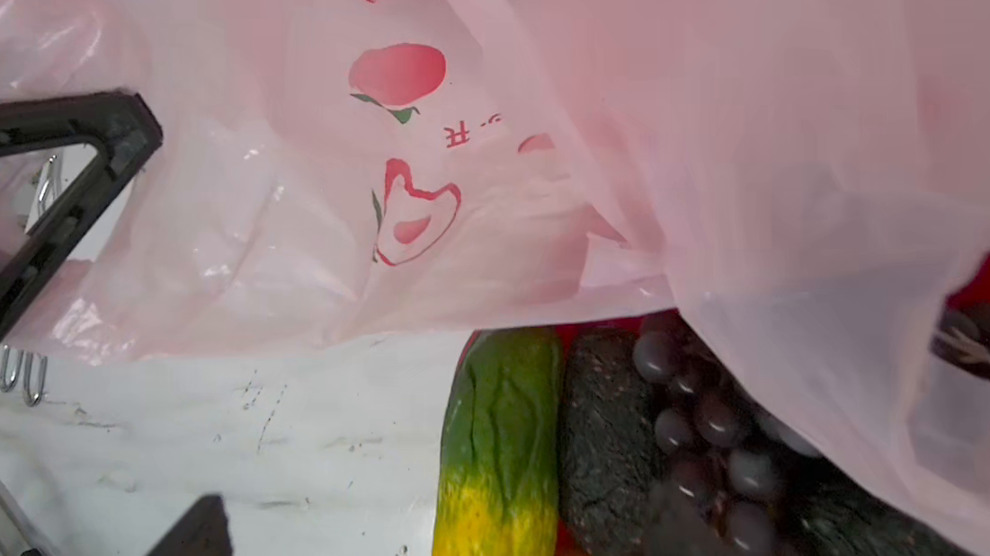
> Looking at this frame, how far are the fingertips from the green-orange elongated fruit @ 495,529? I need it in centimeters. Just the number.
14.7
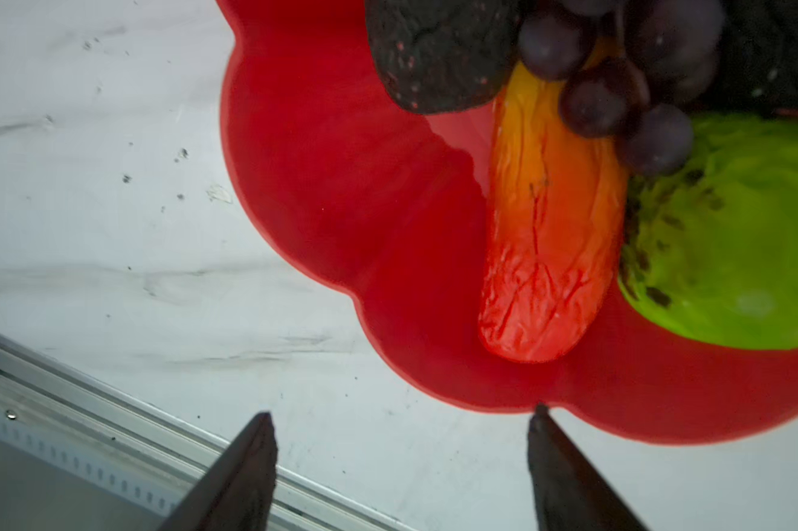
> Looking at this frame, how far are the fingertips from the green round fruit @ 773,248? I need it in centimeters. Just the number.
9.9
